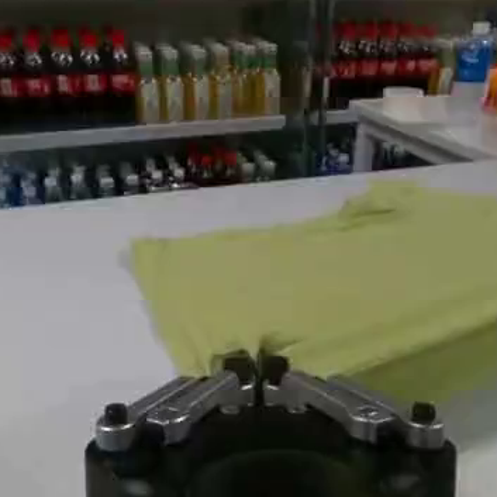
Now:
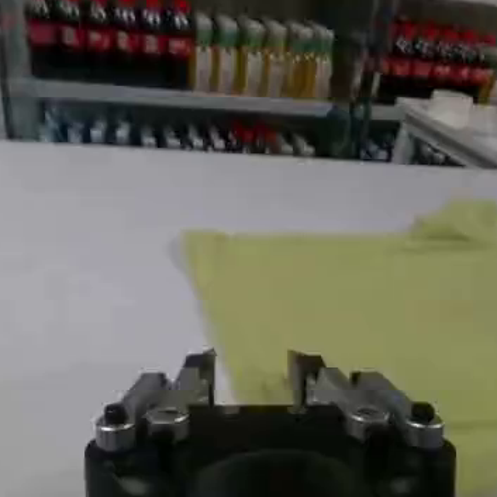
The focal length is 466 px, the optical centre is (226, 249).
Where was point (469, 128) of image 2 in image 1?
[423, 121]
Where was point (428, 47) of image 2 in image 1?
[371, 46]
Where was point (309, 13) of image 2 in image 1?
[248, 30]
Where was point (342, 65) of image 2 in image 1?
[290, 75]
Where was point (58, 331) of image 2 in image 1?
[6, 444]
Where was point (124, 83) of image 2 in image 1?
[71, 127]
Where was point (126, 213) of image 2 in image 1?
[78, 277]
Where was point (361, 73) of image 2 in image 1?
[309, 81]
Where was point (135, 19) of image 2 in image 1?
[73, 60]
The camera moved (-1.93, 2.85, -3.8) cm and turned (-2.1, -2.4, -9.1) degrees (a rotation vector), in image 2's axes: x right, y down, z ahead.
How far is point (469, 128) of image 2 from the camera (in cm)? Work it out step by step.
In image 1: (423, 121)
Lens distortion: small
With the camera's turn undone = (423, 121) rotated by (2.1, 2.4, 9.1) degrees = (468, 135)
Parallax in y = 135 - 128 = 7 px, too small to triangulate
Depth ~ 108.6 cm
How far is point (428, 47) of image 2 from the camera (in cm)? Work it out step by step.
In image 1: (371, 46)
Lens distortion: small
With the camera's turn undone = (371, 46) rotated by (2.1, 2.4, 9.1) degrees = (428, 50)
Parallax in y = 50 - 47 = 3 px, too small to triangulate
Depth ~ 142.8 cm
